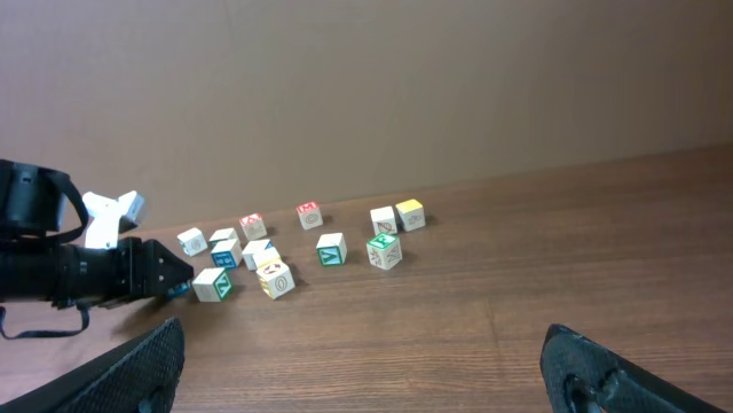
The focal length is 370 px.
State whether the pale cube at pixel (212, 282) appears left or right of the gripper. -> Left, that's it.
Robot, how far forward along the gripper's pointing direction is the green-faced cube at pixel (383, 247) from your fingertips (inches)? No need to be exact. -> Looks like 12 in.
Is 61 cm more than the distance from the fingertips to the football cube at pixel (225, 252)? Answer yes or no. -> yes
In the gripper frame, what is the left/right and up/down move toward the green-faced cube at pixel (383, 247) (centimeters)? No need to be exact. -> Move 2 cm to the right and 15 cm down.
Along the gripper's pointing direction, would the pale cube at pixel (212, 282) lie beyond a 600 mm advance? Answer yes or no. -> no
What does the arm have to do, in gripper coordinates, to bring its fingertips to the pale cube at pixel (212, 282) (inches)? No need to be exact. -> Using the gripper's own axes, the move from the fingertips to the pale cube at pixel (212, 282) is 7 in to the left, 8 in down and 11 in forward.
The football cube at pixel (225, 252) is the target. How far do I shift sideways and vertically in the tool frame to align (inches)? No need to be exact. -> The in-plane displacement from the gripper axis to the football cube at pixel (225, 252) amounts to 7 in to the left and 8 in down.
